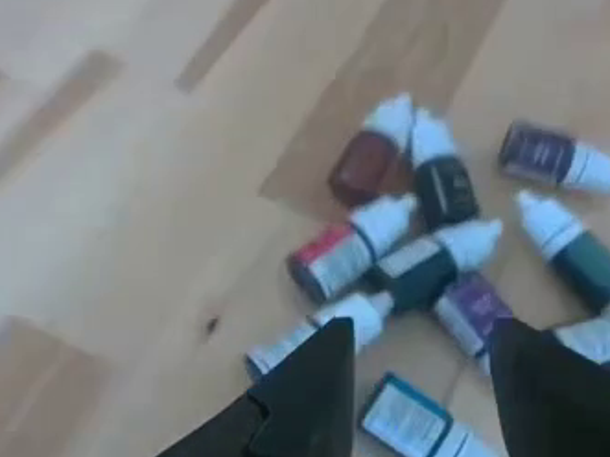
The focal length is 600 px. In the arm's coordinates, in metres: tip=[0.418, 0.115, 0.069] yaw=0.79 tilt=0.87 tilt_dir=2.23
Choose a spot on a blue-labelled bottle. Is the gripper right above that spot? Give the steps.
Blue-labelled bottle: pixel (434, 433)
Spot straight below the gripper: (370, 416)
Error right in the picture ≈ 0.018 m
Error up in the picture ≈ -0.004 m
Picture right, in the arm's axes = (cos(yaw), sin(yaw)) = (cos(0.79), sin(0.79)) = (0.704, 0.710)
Picture up, in the arm's axes = (-sin(yaw), cos(yaw)) = (-0.710, 0.704)
Move = error right × picture right + error up × picture up = 0.018 × (0.704, 0.710) + (-0.004) × (-0.710, 0.704) = (0.016, 0.010) m
New position = tip + move = (0.418, 0.115) + (0.016, 0.010) = (0.434, 0.125) m
Length of the move = √(0.016² + 0.010²) = 0.019 m
Lined up (within 0.02 m)? 0.019 < 0.02, so yes
